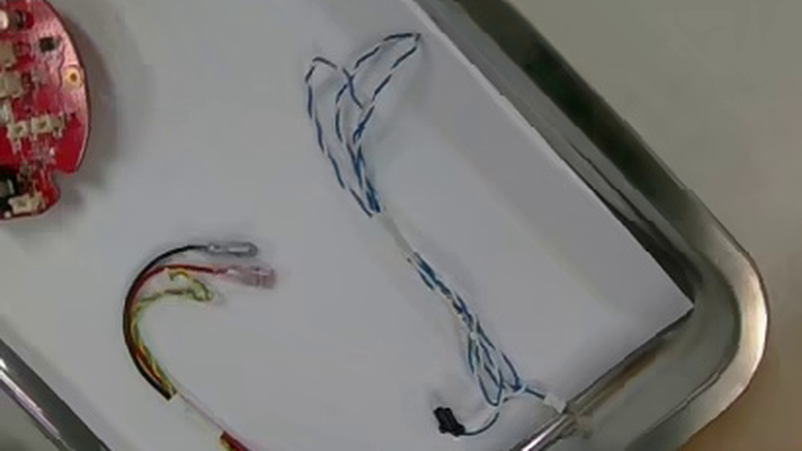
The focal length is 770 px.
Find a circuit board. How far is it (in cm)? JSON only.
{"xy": [43, 92], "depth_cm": 27.2}
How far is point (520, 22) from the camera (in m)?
0.238
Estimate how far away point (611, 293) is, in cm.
27.6
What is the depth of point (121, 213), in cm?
29.0
